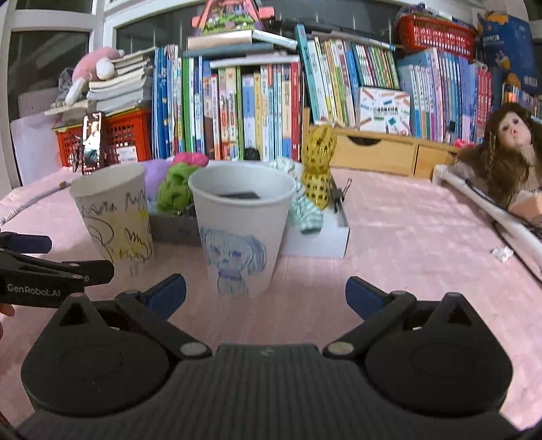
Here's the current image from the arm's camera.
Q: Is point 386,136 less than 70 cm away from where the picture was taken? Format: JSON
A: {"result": true}
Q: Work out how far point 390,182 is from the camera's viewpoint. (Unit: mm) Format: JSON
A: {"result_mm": 435}
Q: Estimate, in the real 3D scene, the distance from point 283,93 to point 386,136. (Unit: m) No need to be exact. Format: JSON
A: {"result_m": 0.24}
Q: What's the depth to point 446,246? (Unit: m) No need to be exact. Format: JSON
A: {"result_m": 0.24}
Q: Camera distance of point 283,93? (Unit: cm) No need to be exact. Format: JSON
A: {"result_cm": 51}
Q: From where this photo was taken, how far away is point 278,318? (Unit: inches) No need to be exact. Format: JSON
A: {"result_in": 7}
